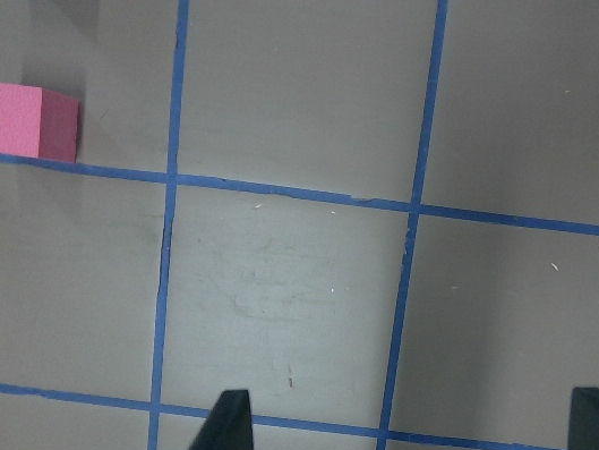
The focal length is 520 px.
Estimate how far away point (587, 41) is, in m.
0.50
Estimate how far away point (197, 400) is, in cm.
53.0
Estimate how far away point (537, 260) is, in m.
0.53
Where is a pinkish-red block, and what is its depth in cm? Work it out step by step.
Pixel: (37, 120)
Edges: (34, 157), (41, 88)
Span in pixels = sqrt((41 - 34)^2 + (157 - 88)^2) = 69 px
Actual span: about 5.8 cm
Distance from the camera = focal length * actual span / span in pixels = 520 * 5.8 / 69 = 43.7 cm
